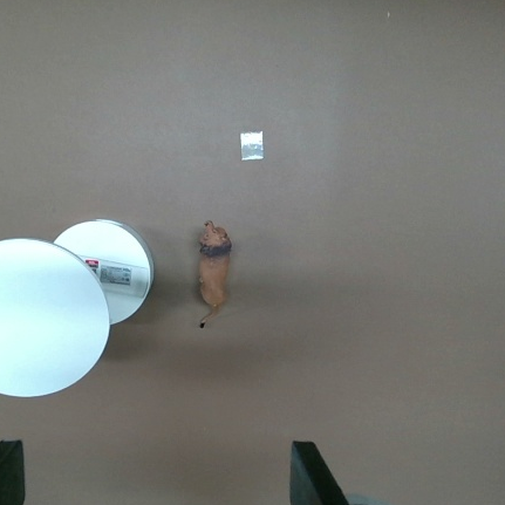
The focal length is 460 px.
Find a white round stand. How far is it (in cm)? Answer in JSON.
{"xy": [24, 319], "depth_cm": 31.7}
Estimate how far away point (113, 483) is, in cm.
58.6
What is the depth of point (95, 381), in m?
0.560
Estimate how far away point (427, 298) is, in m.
0.532
